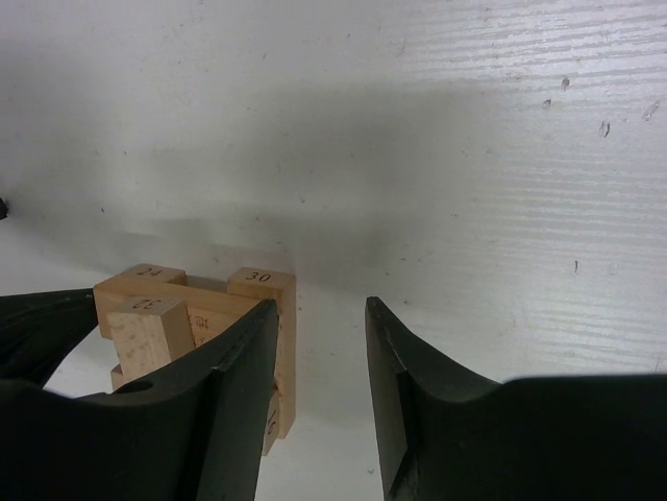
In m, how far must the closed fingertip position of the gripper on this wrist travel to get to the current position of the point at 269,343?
0.028

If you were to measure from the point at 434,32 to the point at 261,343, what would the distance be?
0.354 feet

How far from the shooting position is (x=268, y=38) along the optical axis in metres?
0.142

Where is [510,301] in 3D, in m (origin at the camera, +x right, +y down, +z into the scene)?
(0.063, 0.017, 0.149)

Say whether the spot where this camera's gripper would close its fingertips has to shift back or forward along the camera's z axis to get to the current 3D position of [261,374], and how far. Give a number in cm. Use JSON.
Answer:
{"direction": "back", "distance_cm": 3.6}

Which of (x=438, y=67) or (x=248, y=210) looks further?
(x=248, y=210)

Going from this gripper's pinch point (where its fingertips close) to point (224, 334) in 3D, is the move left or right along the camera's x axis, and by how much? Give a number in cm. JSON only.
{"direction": "left", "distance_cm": 2.4}

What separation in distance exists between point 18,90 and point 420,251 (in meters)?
0.186

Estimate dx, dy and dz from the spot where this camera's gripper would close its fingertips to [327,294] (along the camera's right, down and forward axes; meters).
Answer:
(0.002, -0.002, 0.020)

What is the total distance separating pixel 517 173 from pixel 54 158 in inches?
7.65

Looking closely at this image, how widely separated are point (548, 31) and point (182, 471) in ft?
0.468

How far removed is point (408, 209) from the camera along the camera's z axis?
0.148m

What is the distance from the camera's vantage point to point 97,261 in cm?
19.8

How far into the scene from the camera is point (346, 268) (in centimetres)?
16.3

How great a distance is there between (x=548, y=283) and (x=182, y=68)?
155 mm

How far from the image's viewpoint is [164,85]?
0.520 ft

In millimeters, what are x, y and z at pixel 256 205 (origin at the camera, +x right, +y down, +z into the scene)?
(-31, -19, 165)

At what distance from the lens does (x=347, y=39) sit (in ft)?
0.444

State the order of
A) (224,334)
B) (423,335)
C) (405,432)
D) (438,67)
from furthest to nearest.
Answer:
(423,335), (438,67), (224,334), (405,432)

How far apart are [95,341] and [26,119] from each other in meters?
0.113

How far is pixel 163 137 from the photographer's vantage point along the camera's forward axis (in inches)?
6.54

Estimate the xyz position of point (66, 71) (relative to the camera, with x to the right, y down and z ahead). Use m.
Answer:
(-0.112, -0.075, 0.168)

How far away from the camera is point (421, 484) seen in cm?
6.3

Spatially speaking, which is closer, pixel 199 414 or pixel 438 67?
pixel 199 414

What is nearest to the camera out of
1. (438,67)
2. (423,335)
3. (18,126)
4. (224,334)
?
(224,334)

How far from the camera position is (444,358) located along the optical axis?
0.090 metres

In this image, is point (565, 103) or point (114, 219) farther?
point (114, 219)
